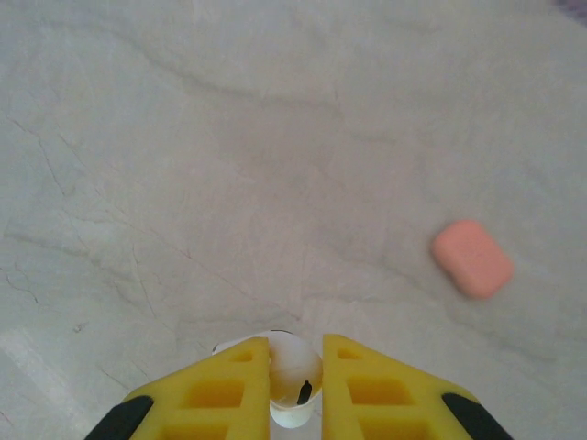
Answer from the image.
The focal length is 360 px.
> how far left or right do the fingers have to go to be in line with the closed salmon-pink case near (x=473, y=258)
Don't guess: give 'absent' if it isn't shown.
Roughly 139 mm to the right.
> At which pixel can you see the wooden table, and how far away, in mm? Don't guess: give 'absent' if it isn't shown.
absent
